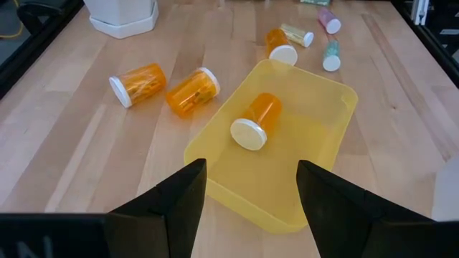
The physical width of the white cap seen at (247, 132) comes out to two inches.
